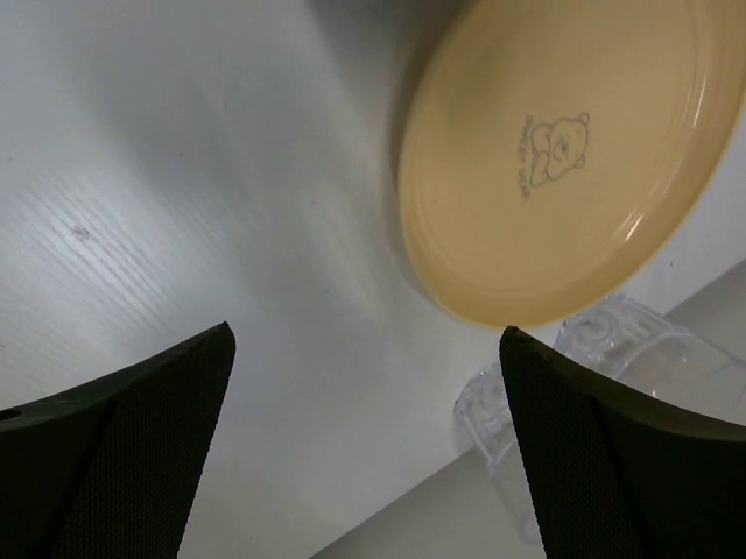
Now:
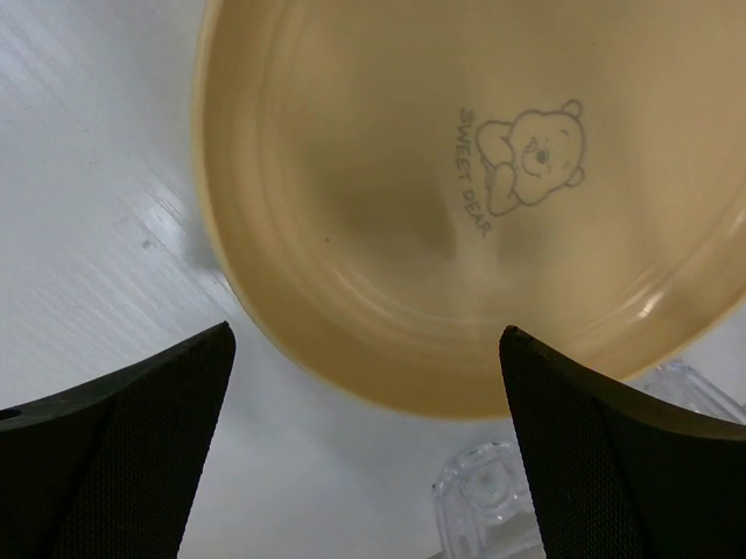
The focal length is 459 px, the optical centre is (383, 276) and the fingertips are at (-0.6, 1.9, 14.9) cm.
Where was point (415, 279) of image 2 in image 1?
[482, 230]
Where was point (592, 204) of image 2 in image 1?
[586, 180]
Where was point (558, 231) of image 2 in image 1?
[566, 197]
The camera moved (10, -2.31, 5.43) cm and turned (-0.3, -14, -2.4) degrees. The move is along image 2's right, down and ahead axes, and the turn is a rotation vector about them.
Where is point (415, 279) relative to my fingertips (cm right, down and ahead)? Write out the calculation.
In image 1: (482, 230)
Lens distortion: small
Corrected for the turn = (482, 230) rotated by (0.3, 14, 2.4) degrees = (611, 230)
Disparity in x = 611 - 415 = 196 px
Pixels from centre = 611 - 383 = 228 px
Depth = (focal length · move right - pixels from centre · move ahead) / disparity = (459 · 10 - 228 · 5.43) / 196 = (4590 - 1238.04) / 196 = 3351.96 / 196 = 17.1 cm
Right of the camera = (x - centre x) · depth / focal length = (415 - 383) · 17.1 / 459 = 1.2 cm
Down from the camera = (y - centre y) · depth / focal length = (279 - 276) · 17.1 / 459 = 0.1 cm
From the fingertips = (right, down, depth) - fingertips = (1.2, 0.1, 17.1) - (-0.6, 1.9, 14.9) = (1.8, -1.8, 2.2) cm
Is that point where the fingertips would close? no
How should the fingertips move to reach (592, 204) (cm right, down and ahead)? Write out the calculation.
In image 1: (586, 180)
Lens distortion: small
Corrected for the turn = (586, 180) rotated by (0.3, 14, 2.4) degrees = (745, 175)
Disparity in x = 745 - 592 = 153 px
Pixels from centre = 745 - 383 = 362 px
Depth = (focal length · move right - pixels from centre · move ahead) / disparity = (459 · 10 - 362 · 5.43) / 153 = (4590 - 1965.66) / 153 = 2624.34 / 153 = 17.2 cm
Right of the camera = (x - centre x) · depth / focal length = (592 - 383) · 17.2 / 459 = 7.8 cm
Down from the camera = (y - centre y) · depth / focal length = (204 - 276) · 17.2 / 459 = -2.7 cm
From the fingertips = (right, down, depth) - fingertips = (7.8, -2.7, 17.2) - (-0.6, 1.9, 14.9) = (8.4, -4.6, 2.3) cm
Is that point where the fingertips would close? no
